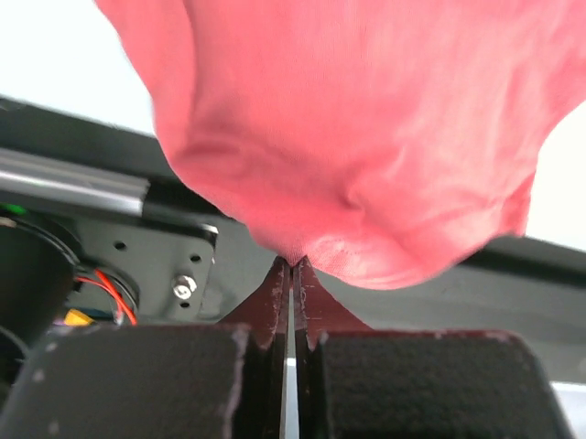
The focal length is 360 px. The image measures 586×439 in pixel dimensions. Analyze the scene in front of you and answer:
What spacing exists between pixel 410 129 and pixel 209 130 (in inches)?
3.96

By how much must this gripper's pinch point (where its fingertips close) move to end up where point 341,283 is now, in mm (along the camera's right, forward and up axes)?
(33, 93, -25)

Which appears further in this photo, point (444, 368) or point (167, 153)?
point (167, 153)

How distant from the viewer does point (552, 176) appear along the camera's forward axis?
0.212 m

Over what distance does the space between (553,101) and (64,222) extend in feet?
0.858

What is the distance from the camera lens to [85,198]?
19.0 centimetres

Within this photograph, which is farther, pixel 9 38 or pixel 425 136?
pixel 425 136

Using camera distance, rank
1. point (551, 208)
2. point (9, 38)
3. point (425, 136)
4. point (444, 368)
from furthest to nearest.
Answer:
1. point (551, 208)
2. point (425, 136)
3. point (9, 38)
4. point (444, 368)

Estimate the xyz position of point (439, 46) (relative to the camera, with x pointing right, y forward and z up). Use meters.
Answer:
(0.065, 0.161, 0.079)

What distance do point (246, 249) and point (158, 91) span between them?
10.0 cm

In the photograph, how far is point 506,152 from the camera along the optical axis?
0.196 m

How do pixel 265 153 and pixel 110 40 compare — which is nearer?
pixel 110 40

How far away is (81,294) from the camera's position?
0.203m

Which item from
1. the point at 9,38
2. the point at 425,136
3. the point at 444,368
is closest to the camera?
the point at 444,368

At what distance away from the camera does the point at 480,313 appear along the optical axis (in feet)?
0.911

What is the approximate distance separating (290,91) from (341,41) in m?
0.031

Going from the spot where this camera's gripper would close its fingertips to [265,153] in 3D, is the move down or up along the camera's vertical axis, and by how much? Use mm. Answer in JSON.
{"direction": "up", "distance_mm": 51}

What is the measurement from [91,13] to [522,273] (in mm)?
301

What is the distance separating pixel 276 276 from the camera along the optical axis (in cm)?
11.6

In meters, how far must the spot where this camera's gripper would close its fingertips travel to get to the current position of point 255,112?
0.073

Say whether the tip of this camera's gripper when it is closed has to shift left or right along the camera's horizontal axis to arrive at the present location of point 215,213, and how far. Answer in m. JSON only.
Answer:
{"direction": "left", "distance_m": 0.043}

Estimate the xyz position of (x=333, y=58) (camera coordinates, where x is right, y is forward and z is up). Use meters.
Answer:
(0.017, 0.160, 0.073)

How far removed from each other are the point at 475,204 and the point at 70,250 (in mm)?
232

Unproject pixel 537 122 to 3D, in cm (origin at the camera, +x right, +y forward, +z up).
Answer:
(12.8, 18.6, 5.2)

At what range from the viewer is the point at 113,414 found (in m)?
0.029

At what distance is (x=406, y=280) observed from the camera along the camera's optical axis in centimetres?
22.5

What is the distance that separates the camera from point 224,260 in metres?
0.219
